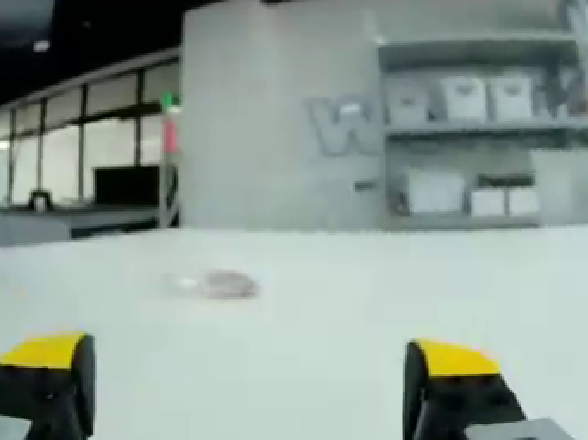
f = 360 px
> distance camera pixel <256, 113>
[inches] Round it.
About 112 in from the camera.
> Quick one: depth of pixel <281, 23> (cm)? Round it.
I'd estimate 285 cm.
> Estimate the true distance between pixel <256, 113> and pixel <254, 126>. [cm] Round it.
~11 cm
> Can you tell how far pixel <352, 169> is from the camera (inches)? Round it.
Close to 111 in.
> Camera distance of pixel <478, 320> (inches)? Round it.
Depth: 14 in.
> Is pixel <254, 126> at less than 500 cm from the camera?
Yes.
